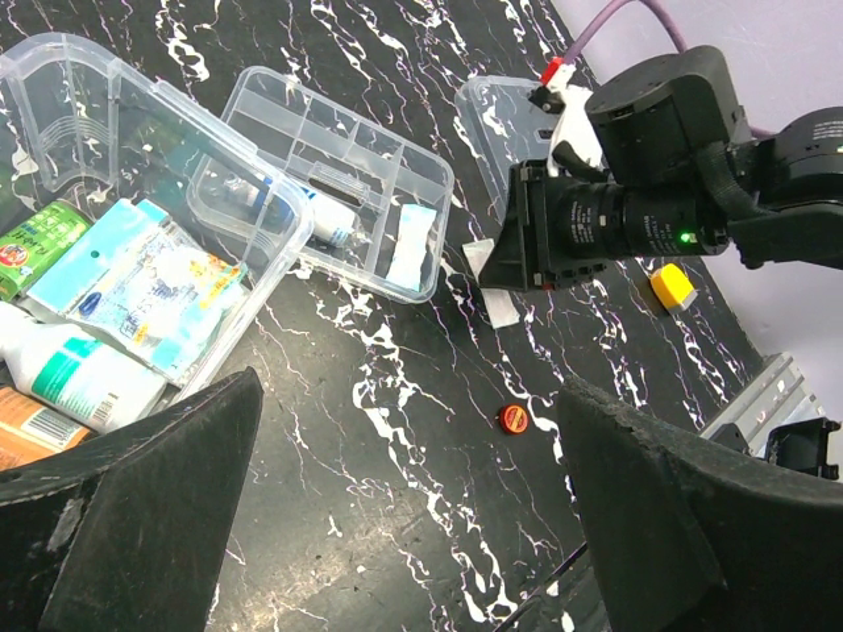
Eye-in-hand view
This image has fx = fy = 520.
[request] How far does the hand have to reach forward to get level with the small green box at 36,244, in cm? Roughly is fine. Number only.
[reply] 15
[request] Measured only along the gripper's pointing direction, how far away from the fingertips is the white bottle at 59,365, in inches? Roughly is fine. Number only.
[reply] 3
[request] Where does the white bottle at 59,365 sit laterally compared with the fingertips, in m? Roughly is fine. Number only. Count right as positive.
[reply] -0.19
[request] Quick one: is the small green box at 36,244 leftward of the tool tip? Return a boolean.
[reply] True
